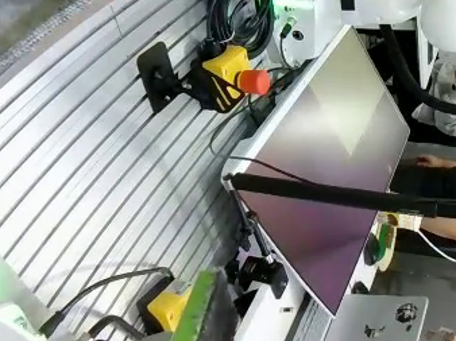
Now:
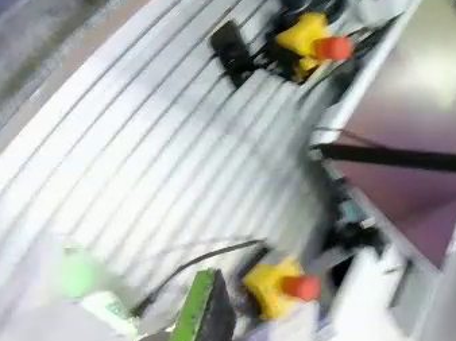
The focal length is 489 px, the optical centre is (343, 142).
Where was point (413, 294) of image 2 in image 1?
[306, 334]
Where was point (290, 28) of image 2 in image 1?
[217, 57]
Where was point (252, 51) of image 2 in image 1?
[179, 75]
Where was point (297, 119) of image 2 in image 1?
[209, 149]
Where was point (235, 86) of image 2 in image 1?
[156, 109]
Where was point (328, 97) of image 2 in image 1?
[241, 131]
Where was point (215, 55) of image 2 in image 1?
[139, 76]
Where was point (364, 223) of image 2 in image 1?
[269, 257]
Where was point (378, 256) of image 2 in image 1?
[277, 293]
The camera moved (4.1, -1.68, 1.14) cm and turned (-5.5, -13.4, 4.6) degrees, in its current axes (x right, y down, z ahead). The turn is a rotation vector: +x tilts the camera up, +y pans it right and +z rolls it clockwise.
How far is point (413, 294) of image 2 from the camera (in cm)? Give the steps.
In image 1: (306, 334)
Lens distortion: too large to triangulate
Depth by eye ≈ 96.4 cm
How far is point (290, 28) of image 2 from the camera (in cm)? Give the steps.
In image 1: (217, 57)
Lens distortion: too large to triangulate
Depth by eye ≈ 69.9 cm
